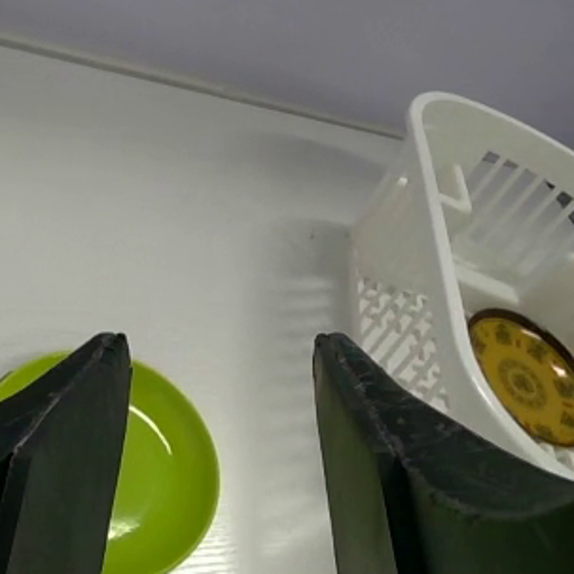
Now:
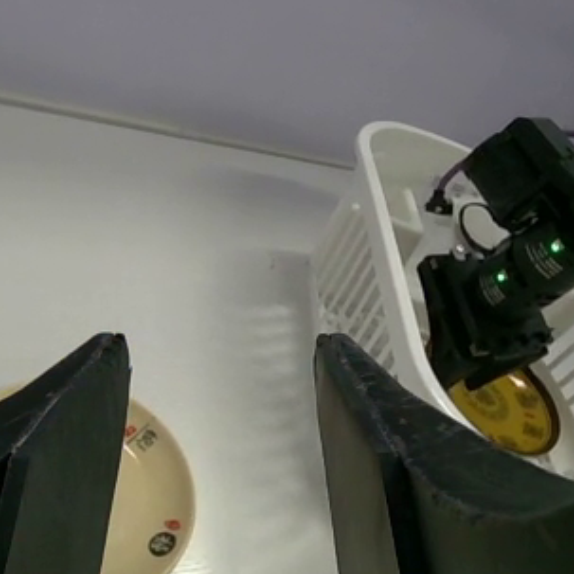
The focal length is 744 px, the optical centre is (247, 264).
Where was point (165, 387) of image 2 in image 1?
[194, 361]
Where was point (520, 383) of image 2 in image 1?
[560, 372]
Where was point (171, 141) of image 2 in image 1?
[214, 102]
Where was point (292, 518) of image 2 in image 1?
[319, 499]
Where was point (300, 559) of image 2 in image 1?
[324, 542]
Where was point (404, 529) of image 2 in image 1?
on the gripper
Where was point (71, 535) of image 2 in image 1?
on the gripper
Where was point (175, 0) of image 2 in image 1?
out of view
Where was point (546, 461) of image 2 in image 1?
out of view
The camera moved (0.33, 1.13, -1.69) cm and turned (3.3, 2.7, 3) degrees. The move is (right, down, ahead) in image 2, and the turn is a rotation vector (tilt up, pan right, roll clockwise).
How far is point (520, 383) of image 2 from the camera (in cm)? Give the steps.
In image 1: (560, 372)
Lens distortion: small
Corrected for the turn = (560, 372) rotated by (-3.3, -2.7, -3) degrees = (528, 398)
Parallax in y = 398 - 383 = 15 px
Pixels from centre = 398 - 264 = 134 px
Depth = (focal length * move down - pixels from centre * move ahead) / parallax = (744 * 1.13 - 134 * (-1.69)) / 15 = (840.72 - (-226.46)) / 15 = 1067.18 / 15 = 71.1 cm
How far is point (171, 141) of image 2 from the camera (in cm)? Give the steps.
In image 1: (214, 102)
Lens distortion: small
Corrected for the turn = (214, 102) rotated by (-3.3, -2.7, -3) degrees = (172, 149)
Parallax in y = 149 - 141 = 8 px, too small to triangulate
Estimated depth ≈ 79.4 cm
